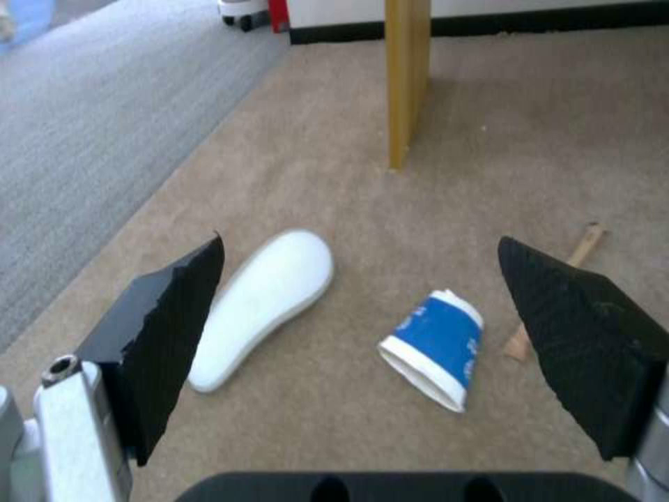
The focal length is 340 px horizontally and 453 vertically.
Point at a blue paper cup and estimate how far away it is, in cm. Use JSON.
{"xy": [433, 347], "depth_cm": 41.8}
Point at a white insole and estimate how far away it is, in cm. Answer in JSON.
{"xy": [286, 274], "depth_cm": 51.1}
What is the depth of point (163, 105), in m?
1.168
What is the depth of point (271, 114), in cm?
97.5
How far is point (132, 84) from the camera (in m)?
1.374
